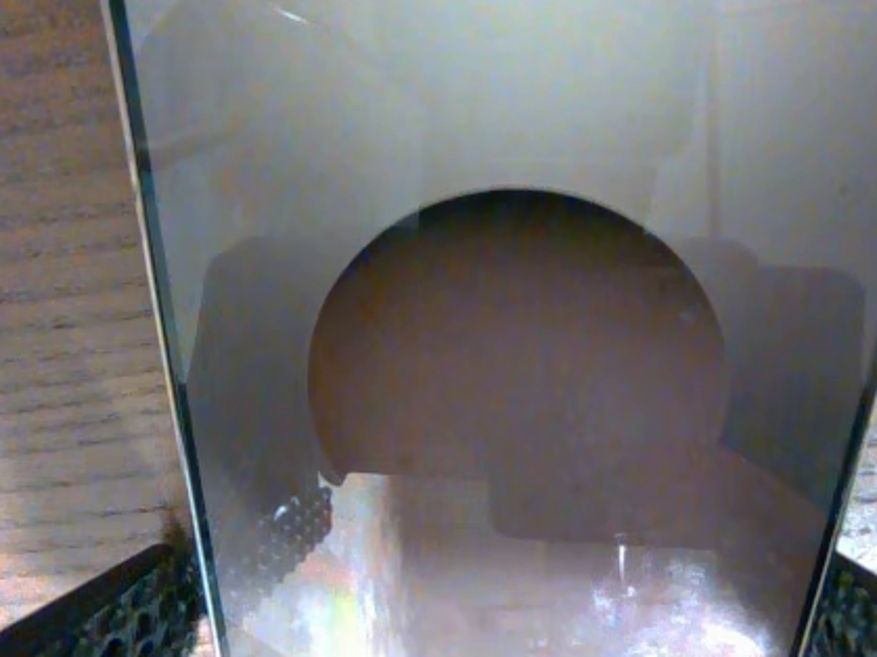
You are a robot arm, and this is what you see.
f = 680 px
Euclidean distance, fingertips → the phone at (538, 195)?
Approx. 56 mm.
